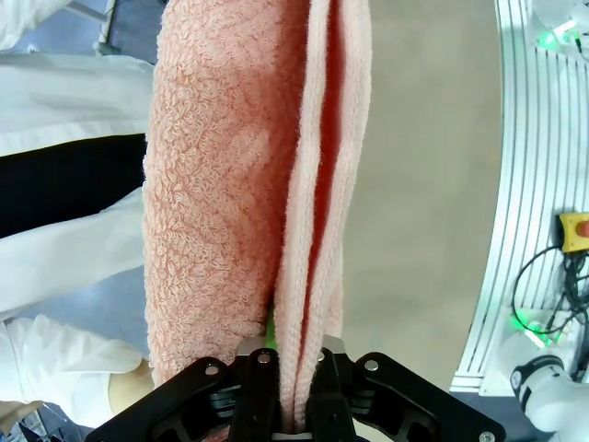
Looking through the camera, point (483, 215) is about 48.9 cm away.
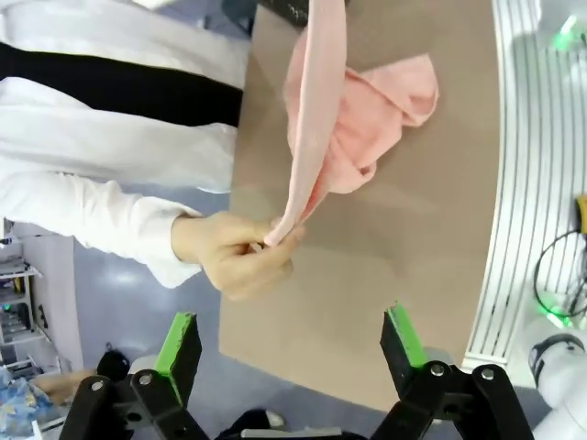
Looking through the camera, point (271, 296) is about 75.9 cm away.
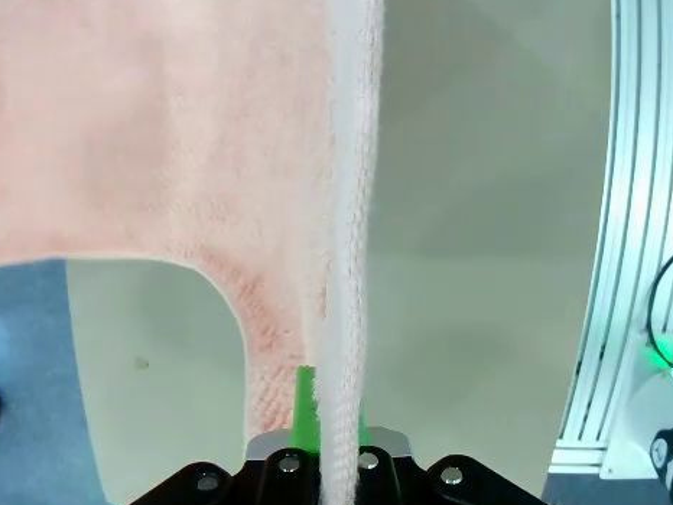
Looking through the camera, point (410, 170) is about 49.2 cm away.
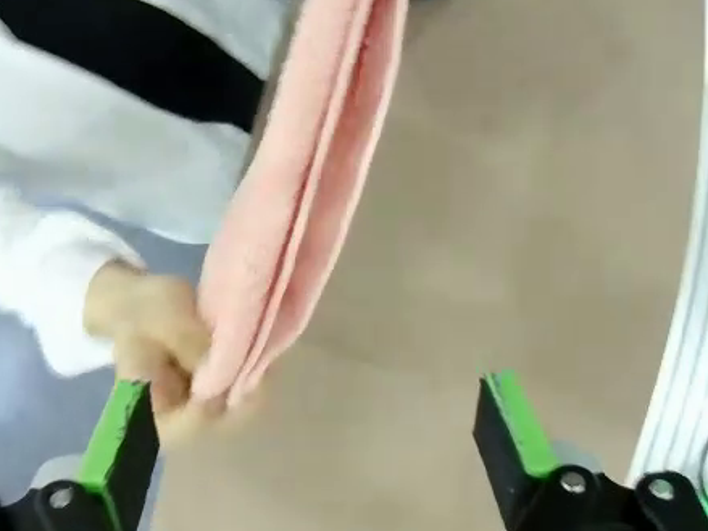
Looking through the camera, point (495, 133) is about 70.8 cm away.
